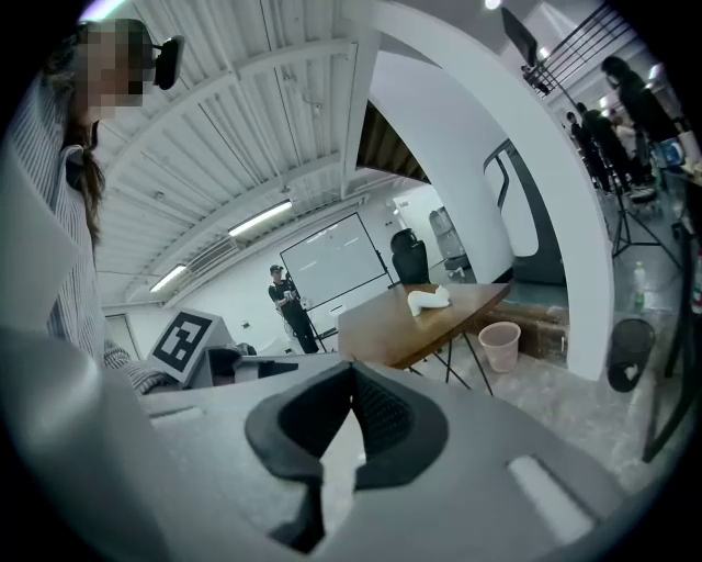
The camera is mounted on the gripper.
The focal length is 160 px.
Which is farther from the spot the photo was taken from, the pink bucket at (499, 347) or the spot at (497, 271)? -> Comparing how far the pink bucket at (499, 347) and the spot at (497, 271) are from the camera, the farther is the spot at (497, 271).
Compute the depth of the spot at (384, 149) in camera coordinates. -> The distance between the lens and the spot at (384, 149) is 2.26 m.
If I drew a straight line from the spot at (384, 149) to the pink bucket at (499, 347), how long would it be? -> The segment joining the spot at (384, 149) and the pink bucket at (499, 347) has a length of 2.95 m.
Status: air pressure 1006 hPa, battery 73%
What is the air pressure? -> The air pressure is 1006 hPa.
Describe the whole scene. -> A gripper with dark fingers points into a bright room with a white beamed ceiling and a wooden table holding a white object. A person in dark clothes and a cap stands by a whiteboard, and another in a striped top is close by on the left. On the right, beyond a white arch-like pillar, are more people, a tripod-style stand and a dark bin.
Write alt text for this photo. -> Wide fisheye view over a gripper toward a wooden table and a whiteboard in a white room.
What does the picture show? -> A fisheye view past a dark gripper shows a workshop-like room with a wooden table, a whiteboard and several people.
Work out how far the spot at (364, 211) is from the camera's viewpoint. -> The estimated depth of the spot at (364, 211) from the camera is 3.92 m.
